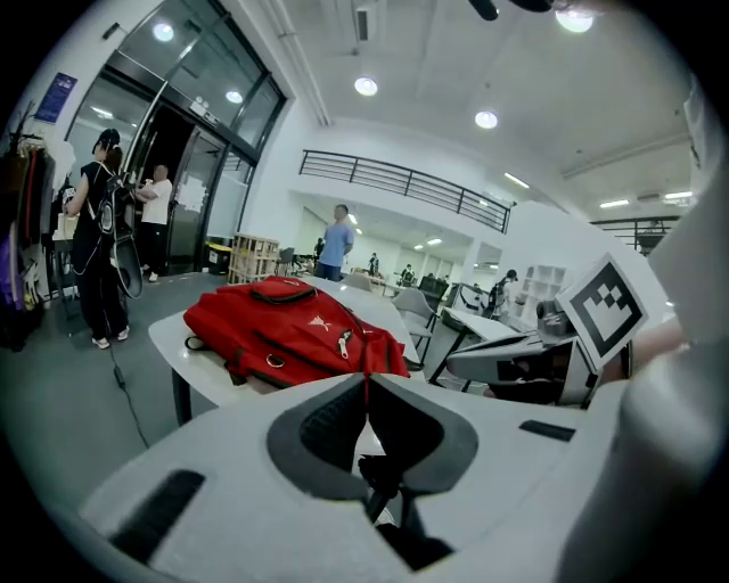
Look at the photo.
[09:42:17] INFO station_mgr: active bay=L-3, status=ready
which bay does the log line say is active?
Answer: The active bay is L-3.
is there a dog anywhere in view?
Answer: No, no dog visible
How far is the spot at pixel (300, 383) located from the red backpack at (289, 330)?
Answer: 9 cm
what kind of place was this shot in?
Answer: Large indoor workspace with white walls
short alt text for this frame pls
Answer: Red bag on a white table
